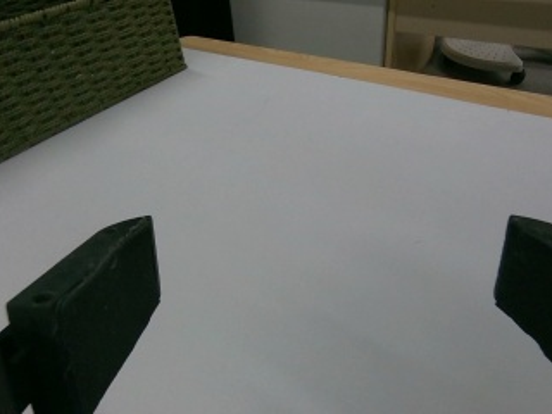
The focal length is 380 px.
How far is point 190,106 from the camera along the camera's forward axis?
0.46 m

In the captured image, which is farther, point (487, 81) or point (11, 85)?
point (487, 81)

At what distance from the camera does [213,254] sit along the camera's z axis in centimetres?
27.6

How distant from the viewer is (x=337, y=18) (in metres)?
1.47

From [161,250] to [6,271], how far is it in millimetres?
117

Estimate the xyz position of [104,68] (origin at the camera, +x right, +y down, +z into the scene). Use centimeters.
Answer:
(-20.6, -16.8, 46.0)

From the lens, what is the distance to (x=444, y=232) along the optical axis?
265mm

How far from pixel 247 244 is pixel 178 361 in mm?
94

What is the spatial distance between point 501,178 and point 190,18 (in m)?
1.28

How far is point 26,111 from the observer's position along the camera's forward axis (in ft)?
1.34

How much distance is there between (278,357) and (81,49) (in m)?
0.41

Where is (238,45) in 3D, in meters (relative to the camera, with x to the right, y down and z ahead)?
(-0.062, -0.276, 0.643)

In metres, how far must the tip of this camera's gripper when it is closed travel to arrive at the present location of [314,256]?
0.15

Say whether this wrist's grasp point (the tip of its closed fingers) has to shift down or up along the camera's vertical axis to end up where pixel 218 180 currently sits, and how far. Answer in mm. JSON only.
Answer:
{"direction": "up", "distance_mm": 31}

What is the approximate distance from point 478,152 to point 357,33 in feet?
4.28

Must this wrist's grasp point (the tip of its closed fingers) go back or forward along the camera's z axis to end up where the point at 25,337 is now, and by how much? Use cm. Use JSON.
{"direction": "back", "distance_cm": 5.0}

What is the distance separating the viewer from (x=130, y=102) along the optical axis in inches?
19.19

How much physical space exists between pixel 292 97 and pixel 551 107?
289 millimetres

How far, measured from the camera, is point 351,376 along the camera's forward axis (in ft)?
0.65

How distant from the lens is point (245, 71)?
52.7cm

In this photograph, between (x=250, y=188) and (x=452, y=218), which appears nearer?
(x=452, y=218)

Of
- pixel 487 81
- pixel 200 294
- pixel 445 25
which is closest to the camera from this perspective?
pixel 200 294

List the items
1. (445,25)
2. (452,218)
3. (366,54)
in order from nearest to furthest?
(452,218), (445,25), (366,54)

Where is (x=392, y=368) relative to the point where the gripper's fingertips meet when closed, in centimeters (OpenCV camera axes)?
(4.9, 8.0, 8.7)

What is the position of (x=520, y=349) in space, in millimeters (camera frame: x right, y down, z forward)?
(133, 77, 197)

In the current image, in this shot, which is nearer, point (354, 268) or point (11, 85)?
point (354, 268)

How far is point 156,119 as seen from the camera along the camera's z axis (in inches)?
17.54
